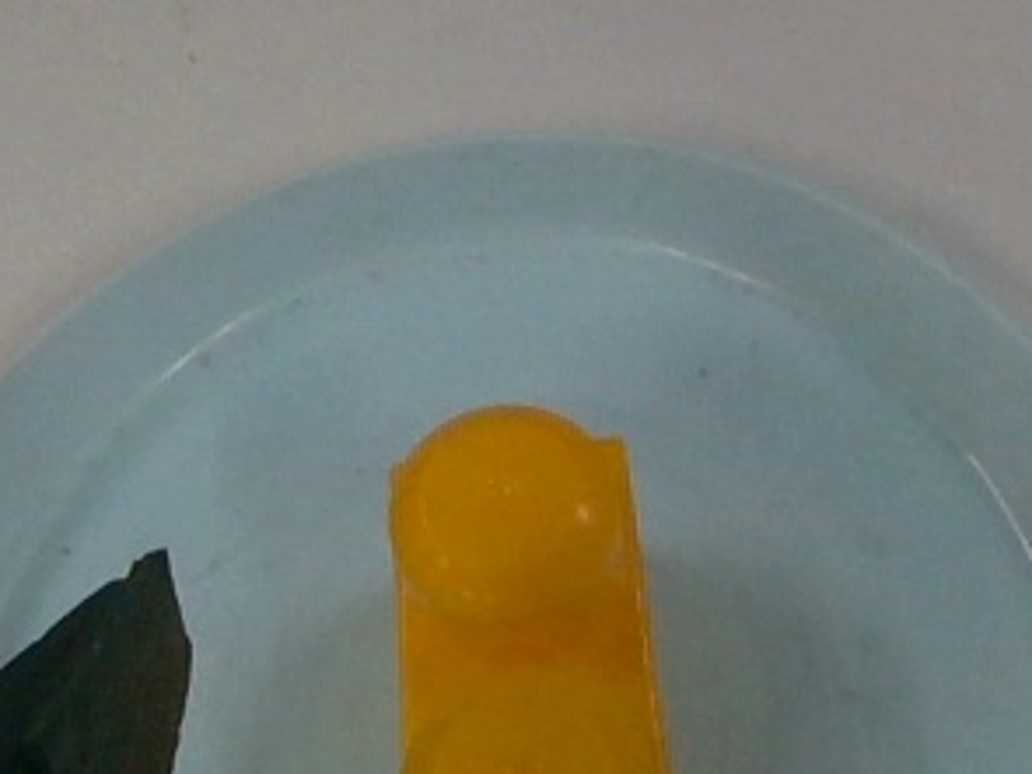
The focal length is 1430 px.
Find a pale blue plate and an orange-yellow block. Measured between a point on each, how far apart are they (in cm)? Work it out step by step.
Pale blue plate: pixel (988, 499), depth: about 21.2 cm
Orange-yellow block: pixel (526, 723), depth: about 14.3 cm
Offset across the image: about 6.5 cm
Depth offset = 21.2 - 14.3 = 6.9 cm
Straight-line distance = sqrt(offset across the image^2 + depth offset^2) = sqrt(6.5^2 + 6.9^2) = 9.5 cm
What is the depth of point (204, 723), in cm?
19.8
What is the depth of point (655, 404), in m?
0.225
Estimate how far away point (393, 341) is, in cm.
23.1
